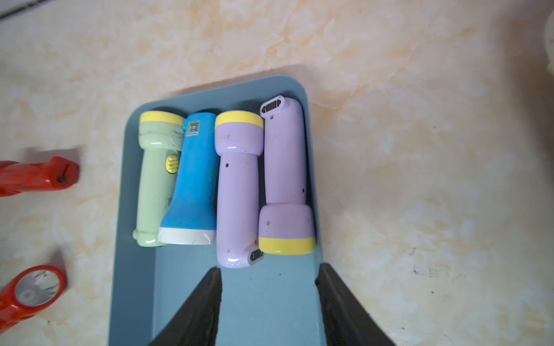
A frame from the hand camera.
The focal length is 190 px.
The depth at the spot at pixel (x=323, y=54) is 203 mm.
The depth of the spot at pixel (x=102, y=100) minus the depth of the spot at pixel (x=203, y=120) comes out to 92 mm.
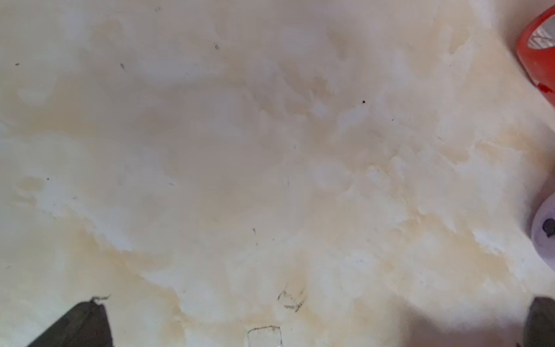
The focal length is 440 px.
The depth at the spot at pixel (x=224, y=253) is 163 mm.
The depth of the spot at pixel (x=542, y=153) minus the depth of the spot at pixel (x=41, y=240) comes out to 44 mm.
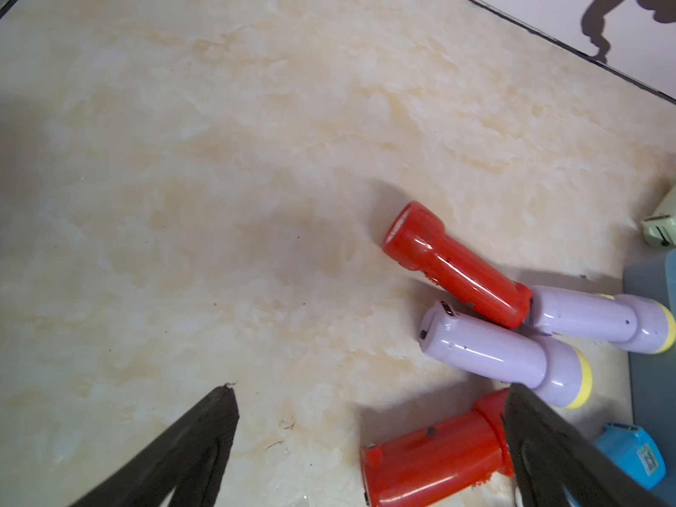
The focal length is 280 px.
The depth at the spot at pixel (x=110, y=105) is 233 mm.
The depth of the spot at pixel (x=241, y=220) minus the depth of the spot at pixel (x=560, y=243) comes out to -36 mm.
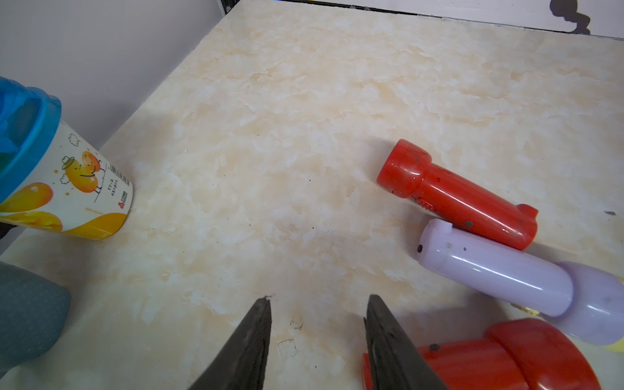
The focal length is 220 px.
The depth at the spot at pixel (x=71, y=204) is 167 mm.
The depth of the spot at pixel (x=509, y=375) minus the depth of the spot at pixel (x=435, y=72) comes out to -178 mm.
